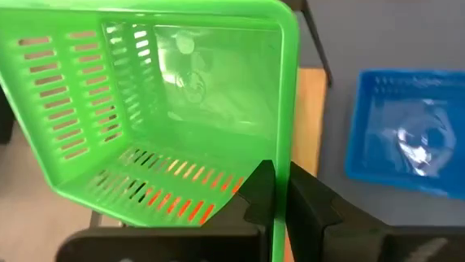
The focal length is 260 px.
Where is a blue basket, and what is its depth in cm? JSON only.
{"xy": [432, 132], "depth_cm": 29.0}
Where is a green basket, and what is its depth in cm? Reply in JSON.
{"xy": [148, 81], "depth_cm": 18.0}
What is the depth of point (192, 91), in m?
0.171
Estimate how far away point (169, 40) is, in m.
0.162
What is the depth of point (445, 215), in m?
0.275
